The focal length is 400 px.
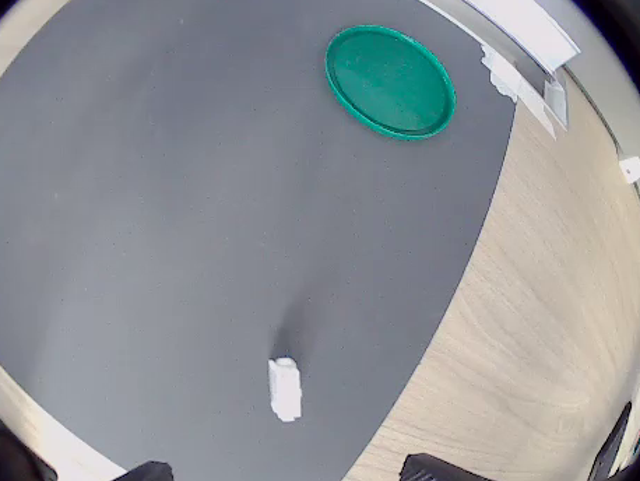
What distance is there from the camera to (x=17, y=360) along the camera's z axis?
146mm

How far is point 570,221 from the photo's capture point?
0.817 ft

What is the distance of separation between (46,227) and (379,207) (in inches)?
7.17

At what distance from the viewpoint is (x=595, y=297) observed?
254mm

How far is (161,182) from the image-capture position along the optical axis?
180mm

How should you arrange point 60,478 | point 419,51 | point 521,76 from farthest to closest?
point 521,76 > point 419,51 > point 60,478

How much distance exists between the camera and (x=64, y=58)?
16.9 centimetres

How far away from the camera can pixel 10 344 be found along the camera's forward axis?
0.478ft

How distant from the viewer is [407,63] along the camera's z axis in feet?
0.72

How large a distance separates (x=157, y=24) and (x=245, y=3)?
2.34 inches

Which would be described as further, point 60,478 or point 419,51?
point 419,51

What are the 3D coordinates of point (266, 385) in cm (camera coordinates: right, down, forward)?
(-2.6, 7.0, 18.2)

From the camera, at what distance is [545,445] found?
0.747 ft

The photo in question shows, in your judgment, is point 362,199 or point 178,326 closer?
point 178,326

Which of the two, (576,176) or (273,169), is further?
(576,176)

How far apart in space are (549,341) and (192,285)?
0.25m

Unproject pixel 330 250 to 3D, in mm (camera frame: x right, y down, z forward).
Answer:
(5, 5, 196)

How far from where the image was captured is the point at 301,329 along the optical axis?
7.43 inches

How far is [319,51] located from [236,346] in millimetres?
172

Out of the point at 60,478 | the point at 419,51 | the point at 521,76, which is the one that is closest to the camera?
the point at 60,478

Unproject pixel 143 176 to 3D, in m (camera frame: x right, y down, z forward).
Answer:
(-0.087, -0.034, 0.178)

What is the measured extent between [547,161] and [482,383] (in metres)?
0.18

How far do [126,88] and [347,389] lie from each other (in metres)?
0.21
